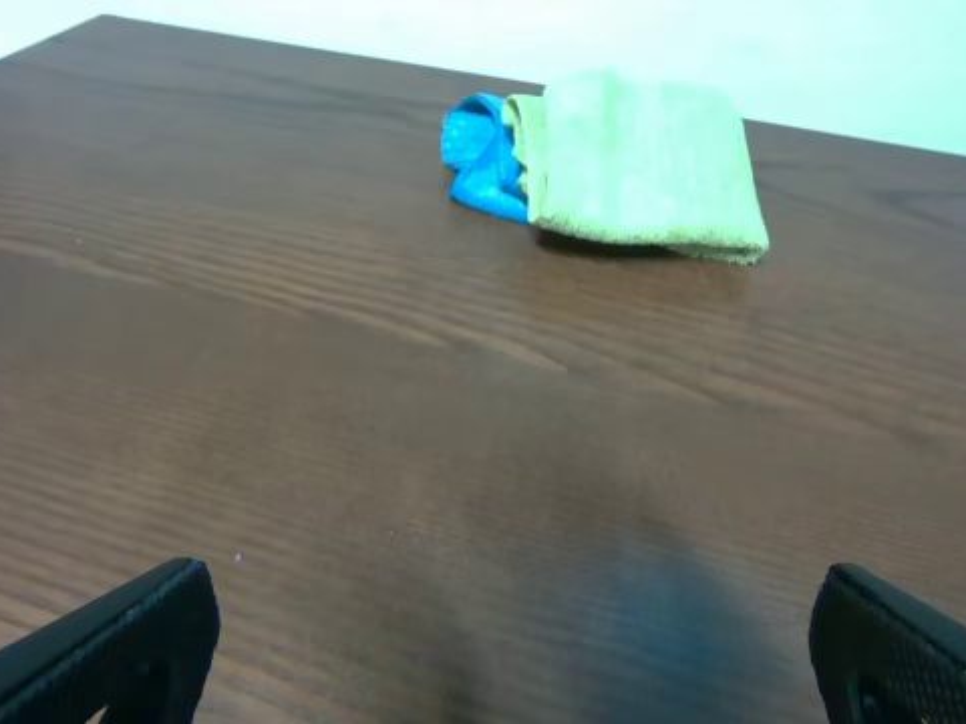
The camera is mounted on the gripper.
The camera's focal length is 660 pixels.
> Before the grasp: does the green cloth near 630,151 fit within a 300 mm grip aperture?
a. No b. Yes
b
